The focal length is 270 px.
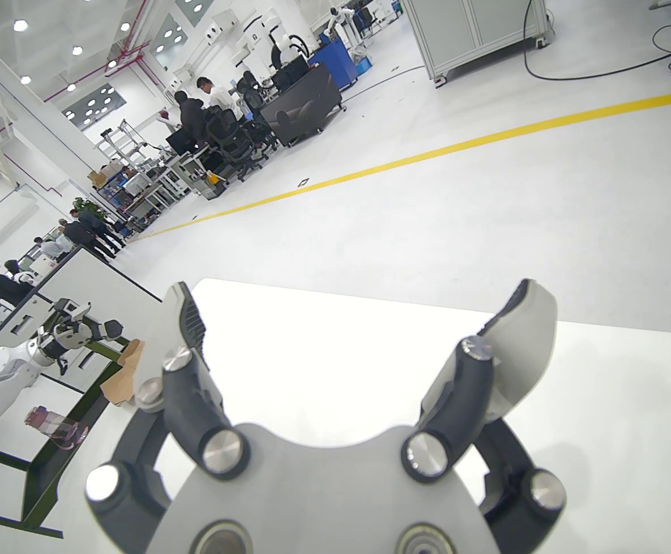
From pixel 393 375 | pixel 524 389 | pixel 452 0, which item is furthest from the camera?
pixel 452 0

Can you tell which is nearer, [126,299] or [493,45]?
[126,299]

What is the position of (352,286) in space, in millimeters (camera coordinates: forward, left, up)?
(1383, -83, -39)

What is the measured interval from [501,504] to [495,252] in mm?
1178

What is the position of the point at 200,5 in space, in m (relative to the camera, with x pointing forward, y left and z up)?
(4.663, 2.691, 5.381)

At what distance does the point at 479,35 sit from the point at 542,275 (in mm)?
2011

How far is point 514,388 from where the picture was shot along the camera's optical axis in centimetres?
7.4

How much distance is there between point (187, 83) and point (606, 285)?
6672 mm

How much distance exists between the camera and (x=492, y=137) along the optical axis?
151.3 cm

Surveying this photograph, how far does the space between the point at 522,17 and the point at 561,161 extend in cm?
138.6

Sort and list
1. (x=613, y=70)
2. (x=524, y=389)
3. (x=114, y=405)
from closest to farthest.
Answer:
(x=524, y=389)
(x=114, y=405)
(x=613, y=70)

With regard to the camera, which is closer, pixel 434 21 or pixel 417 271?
pixel 417 271

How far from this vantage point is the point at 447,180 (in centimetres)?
149.6

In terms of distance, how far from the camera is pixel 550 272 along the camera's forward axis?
0.891 meters

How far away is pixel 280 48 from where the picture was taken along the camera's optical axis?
115.93 inches

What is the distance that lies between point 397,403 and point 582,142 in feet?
5.184

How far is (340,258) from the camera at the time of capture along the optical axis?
5.172 feet

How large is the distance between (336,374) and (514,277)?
89.4 centimetres

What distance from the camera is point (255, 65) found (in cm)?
378.3

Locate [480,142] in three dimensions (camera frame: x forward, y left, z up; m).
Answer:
(1.552, -0.887, 0.829)

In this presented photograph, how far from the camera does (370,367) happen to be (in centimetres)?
33.6

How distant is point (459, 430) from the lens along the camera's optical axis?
6.2cm

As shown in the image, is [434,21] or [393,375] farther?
[434,21]
